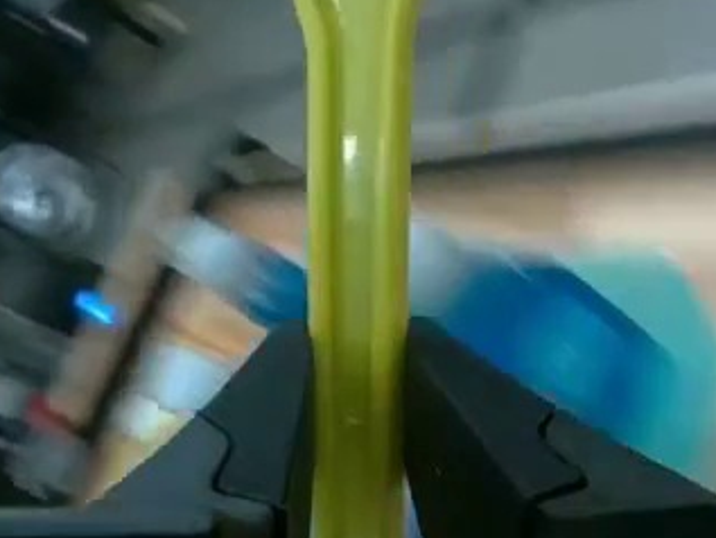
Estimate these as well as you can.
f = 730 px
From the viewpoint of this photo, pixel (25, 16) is 403 centimetres away.
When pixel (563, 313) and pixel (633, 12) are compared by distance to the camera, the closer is pixel (563, 313).
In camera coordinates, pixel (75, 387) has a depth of 77 centimetres.
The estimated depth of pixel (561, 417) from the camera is 8 centimetres.
